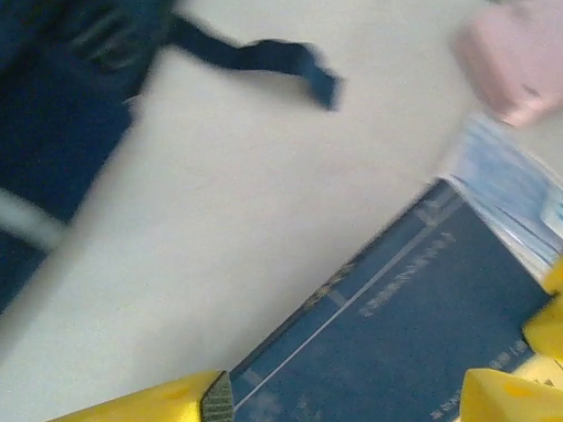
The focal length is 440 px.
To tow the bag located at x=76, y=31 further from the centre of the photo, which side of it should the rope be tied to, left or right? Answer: left
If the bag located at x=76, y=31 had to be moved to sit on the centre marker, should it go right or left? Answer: right
